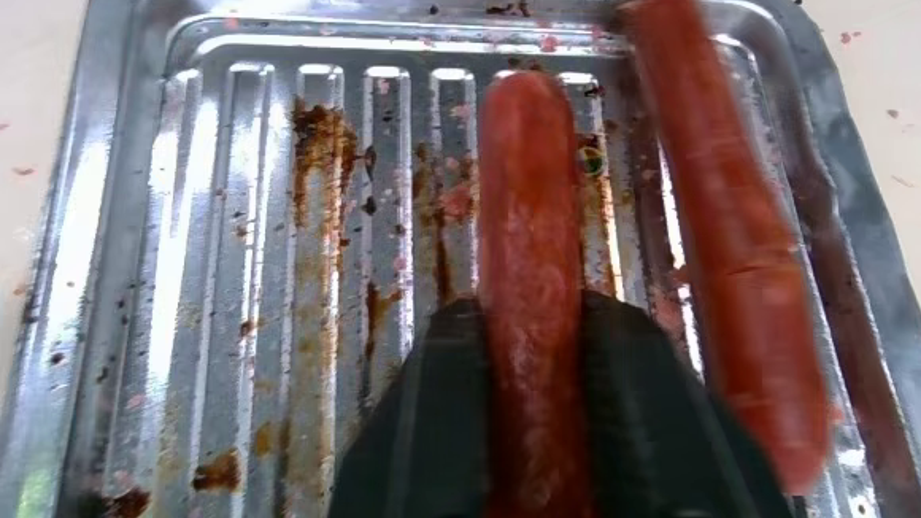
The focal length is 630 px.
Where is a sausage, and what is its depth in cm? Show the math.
Position in the image: (747, 272)
Edges: (691, 250), (788, 226)
Size in pixels = √((788 − 691)² + (250 − 226)²) = 100 px
Real size ≈ 1.7 cm
Depth = focal length × real size / size in pixels = 630 × 1.7 / 100 = 10.7 cm
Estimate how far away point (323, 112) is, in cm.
11.6
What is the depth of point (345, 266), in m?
0.106
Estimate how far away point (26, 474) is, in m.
0.087
